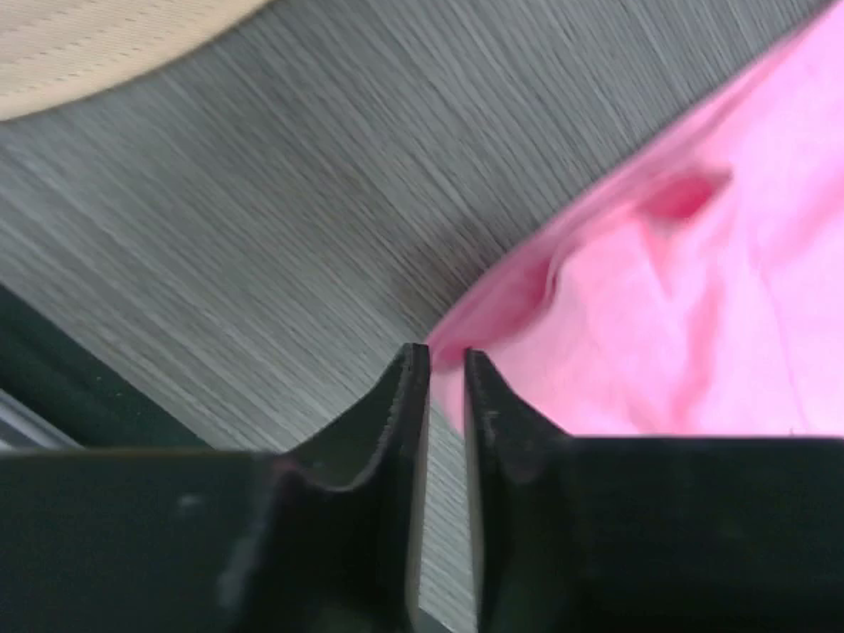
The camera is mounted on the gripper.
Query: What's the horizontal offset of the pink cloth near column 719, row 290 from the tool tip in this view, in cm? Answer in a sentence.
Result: The off-center distance of the pink cloth from the gripper centerline is 10.2 cm to the right.
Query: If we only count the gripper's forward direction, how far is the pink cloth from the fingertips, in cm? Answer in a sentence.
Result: In the pointing direction, the distance still to close between the jaws and the pink cloth is 5.2 cm.
